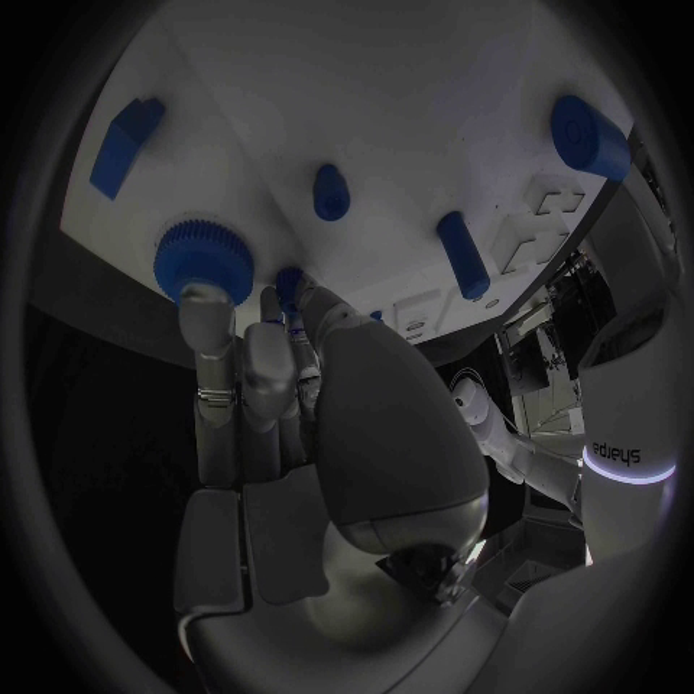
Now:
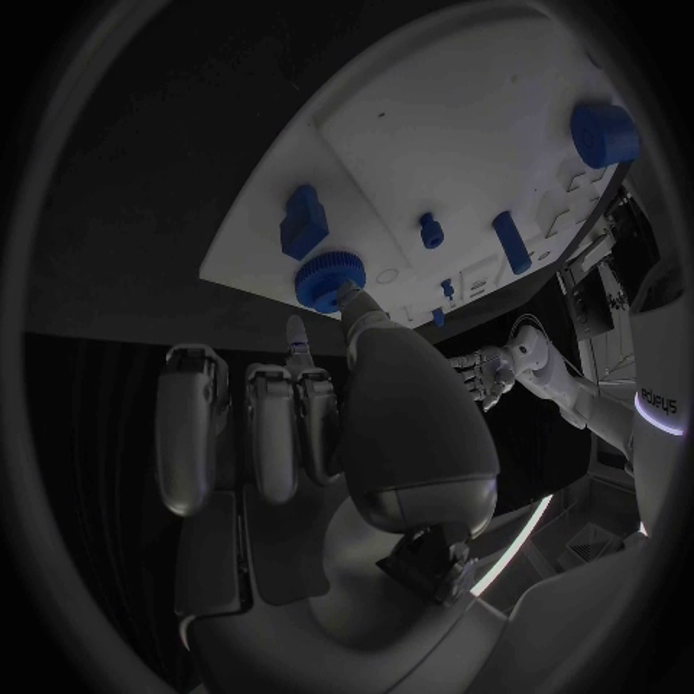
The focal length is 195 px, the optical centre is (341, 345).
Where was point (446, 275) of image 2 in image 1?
[374, 302]
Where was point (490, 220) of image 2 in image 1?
[435, 221]
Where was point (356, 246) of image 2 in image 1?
[233, 218]
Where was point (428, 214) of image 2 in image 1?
[328, 166]
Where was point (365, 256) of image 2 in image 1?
[249, 238]
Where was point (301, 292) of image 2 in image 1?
[160, 271]
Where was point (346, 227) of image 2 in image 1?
[214, 182]
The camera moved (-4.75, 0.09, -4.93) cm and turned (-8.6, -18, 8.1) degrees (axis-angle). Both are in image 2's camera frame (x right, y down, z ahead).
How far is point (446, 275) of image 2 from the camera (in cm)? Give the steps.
Same point in image 1: (374, 302)
Lens distortion: too large to triangulate
Depth by eye ≈ 21.6 cm
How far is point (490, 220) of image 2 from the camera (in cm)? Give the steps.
Same point in image 1: (435, 221)
Lens distortion: too large to triangulate
Depth by eye ≈ 11.4 cm
